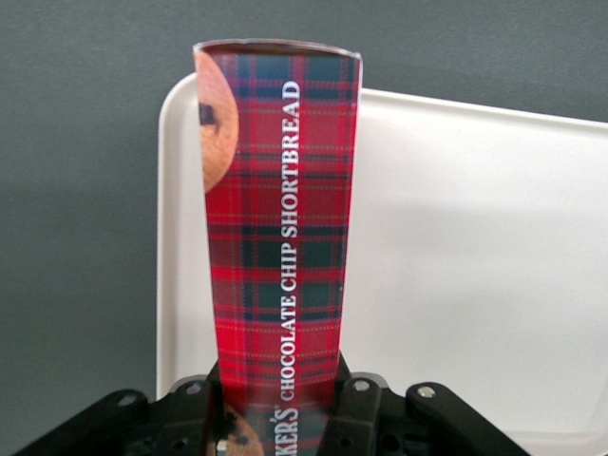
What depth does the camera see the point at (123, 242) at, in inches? 9.2 in
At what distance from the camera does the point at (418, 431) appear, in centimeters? 9.9 cm
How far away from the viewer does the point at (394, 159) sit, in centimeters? 23.2 cm
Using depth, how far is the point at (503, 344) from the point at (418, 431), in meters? 0.215 m
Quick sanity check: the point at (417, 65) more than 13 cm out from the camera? yes
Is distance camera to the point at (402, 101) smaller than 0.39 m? yes
